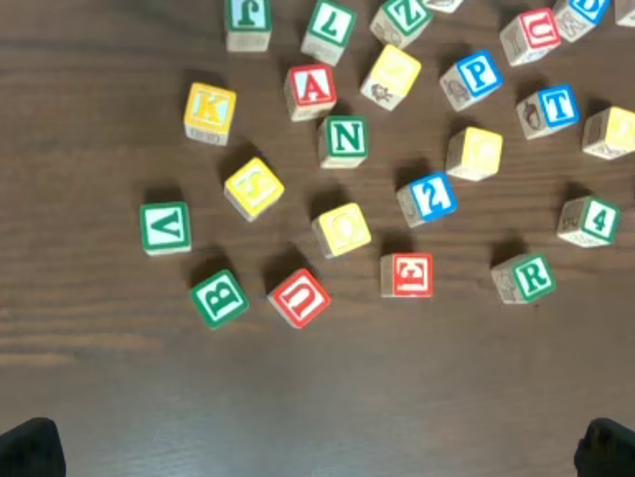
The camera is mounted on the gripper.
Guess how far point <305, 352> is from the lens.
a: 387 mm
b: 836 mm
a: 387 mm
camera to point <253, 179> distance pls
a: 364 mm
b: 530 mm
a: 364 mm
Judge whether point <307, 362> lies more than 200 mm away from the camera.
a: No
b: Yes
b: Yes
